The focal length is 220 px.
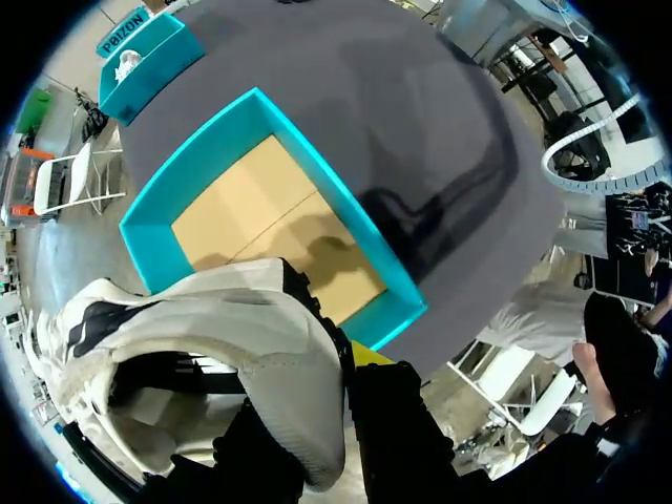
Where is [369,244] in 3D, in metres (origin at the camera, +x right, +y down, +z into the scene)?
(0.047, -0.017, 0.300)

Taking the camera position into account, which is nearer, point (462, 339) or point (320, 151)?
point (320, 151)

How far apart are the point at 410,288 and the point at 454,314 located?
23.2 cm

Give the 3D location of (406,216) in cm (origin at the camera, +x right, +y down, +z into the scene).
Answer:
(13.2, -7.3, 38.5)

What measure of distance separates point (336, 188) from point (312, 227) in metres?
0.14

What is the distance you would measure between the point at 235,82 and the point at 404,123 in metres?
0.39

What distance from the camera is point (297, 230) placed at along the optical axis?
1.227ft

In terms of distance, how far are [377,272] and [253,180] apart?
0.27 meters

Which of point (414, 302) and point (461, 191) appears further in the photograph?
point (461, 191)

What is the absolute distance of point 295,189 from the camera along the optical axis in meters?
0.37

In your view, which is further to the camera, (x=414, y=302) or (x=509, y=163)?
(x=509, y=163)

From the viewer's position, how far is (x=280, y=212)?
0.37 m

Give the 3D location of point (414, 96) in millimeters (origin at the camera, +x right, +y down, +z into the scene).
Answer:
(175, -353, 371)

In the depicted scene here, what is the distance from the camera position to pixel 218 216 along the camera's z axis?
365 millimetres

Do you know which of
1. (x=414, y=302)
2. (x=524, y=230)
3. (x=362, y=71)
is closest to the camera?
(x=414, y=302)

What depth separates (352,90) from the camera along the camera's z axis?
36.5 cm

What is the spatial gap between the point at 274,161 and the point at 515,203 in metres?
0.55

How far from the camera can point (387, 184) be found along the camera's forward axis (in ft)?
1.25

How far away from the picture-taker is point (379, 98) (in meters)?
0.37

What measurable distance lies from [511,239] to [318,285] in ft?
1.49

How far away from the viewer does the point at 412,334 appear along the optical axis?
40.1 centimetres

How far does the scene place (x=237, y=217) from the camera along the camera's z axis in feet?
1.21

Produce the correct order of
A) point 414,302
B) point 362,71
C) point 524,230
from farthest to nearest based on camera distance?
point 524,230 → point 362,71 → point 414,302
